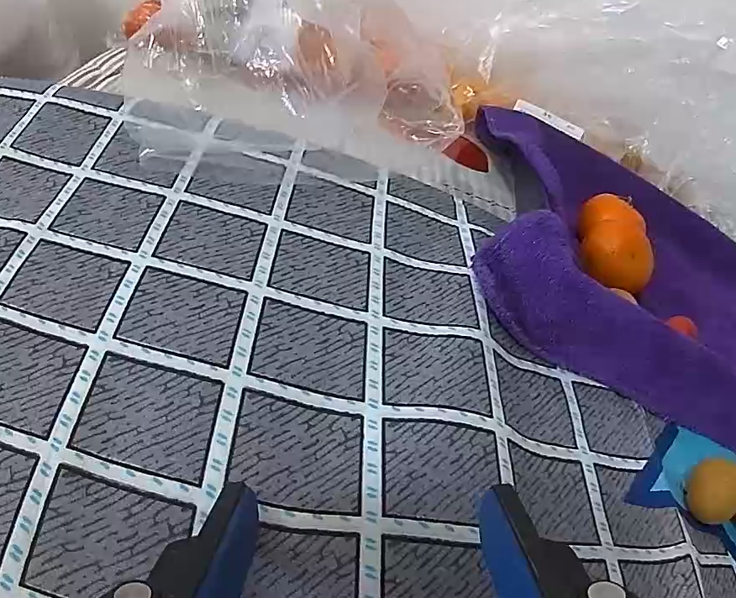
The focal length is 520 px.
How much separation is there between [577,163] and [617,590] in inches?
12.70

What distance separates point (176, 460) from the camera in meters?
0.120

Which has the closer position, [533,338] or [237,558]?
[237,558]

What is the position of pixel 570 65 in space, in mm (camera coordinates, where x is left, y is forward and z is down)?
(-167, 383, -202)

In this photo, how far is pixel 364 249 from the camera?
20.7 cm

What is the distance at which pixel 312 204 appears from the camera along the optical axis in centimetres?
21.6

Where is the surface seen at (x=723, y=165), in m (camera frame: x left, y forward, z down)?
(-0.337, 0.400, -0.140)

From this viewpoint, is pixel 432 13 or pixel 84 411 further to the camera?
pixel 432 13

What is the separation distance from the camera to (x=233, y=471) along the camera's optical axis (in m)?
0.123

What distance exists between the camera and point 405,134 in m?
0.255

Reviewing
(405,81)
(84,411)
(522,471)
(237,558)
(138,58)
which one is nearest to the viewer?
(237,558)

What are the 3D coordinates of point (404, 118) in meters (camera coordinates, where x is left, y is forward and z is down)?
(-0.019, 0.257, -0.094)

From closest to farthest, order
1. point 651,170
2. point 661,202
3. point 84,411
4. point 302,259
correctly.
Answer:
1. point 84,411
2. point 302,259
3. point 661,202
4. point 651,170

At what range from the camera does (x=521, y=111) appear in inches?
13.09

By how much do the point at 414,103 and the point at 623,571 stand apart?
23.3cm

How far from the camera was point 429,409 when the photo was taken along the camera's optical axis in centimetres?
15.6

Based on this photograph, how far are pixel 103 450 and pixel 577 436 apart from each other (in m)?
0.157

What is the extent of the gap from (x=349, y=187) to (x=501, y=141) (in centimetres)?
12.7

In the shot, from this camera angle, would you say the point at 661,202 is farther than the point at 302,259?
Yes

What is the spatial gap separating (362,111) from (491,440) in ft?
0.605

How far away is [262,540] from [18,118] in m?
0.207

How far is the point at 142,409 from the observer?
12.6 centimetres

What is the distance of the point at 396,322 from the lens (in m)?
0.184
